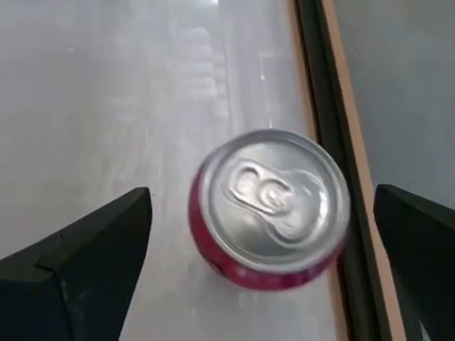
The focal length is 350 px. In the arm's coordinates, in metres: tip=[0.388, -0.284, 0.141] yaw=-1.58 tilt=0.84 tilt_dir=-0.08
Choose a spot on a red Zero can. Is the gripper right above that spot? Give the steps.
Red Zero can: pixel (267, 196)
Where the gripper would land: (252, 226)
Gap right in the picture ≈ 0.006 m
Gap up in the picture ≈ 0.012 m
Picture right, in the arm's axes = (cos(yaw), sin(yaw)) = (cos(-1.58), sin(-1.58)) = (-0.009, -1.000)
Picture up, in the arm's axes = (-sin(yaw), cos(yaw)) = (1.000, -0.009)
Move = gap right × picture right + gap up × picture up = 0.006 × (-0.009, -1.000) + 0.012 × (1.000, -0.009) = (0.012, -0.006) m
Goal = tip + move = (0.388, -0.284) + (0.012, -0.006) = (0.400, -0.290) m
Length of the move = √(0.012² + (-0.006)²) = 0.013 m
Lined up (within 0.02 m)? 0.013 < 0.02, so yes
